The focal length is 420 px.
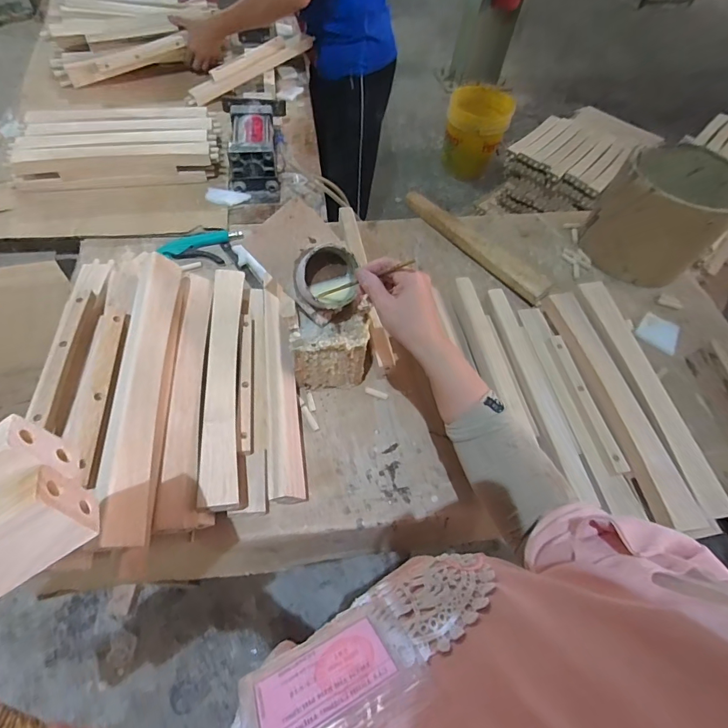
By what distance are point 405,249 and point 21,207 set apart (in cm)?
80.5

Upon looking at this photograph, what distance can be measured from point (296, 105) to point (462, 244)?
0.685m

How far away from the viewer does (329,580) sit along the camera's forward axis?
53.05 inches

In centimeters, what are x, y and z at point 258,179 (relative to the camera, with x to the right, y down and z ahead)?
(-23.5, -41.1, 88.9)

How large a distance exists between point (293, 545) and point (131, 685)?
3.179 feet

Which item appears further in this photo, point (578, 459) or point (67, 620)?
point (67, 620)

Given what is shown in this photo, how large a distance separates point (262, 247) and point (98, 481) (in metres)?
0.339

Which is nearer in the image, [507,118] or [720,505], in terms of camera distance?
[720,505]

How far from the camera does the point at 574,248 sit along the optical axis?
35.88 inches

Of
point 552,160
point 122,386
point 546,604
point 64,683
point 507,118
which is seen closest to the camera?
point 546,604

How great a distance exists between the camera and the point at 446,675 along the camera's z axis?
0.783 ft

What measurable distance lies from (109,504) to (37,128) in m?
0.911

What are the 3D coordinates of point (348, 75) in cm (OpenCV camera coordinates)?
(-4.6, -87.6, 119.7)

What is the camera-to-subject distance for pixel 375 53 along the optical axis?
1.163 meters

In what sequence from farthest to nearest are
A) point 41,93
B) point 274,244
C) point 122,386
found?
point 41,93, point 274,244, point 122,386

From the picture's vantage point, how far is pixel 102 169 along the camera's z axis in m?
0.856

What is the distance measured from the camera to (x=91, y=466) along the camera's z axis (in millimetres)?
453

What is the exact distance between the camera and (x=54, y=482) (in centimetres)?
24.2

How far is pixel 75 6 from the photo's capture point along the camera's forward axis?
3.516ft

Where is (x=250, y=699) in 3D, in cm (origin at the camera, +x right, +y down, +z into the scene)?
(-6.7, 19.6, 26.2)

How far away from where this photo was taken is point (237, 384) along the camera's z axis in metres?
0.612

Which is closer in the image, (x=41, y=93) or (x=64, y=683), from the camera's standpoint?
(x=41, y=93)

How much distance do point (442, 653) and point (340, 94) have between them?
1441mm
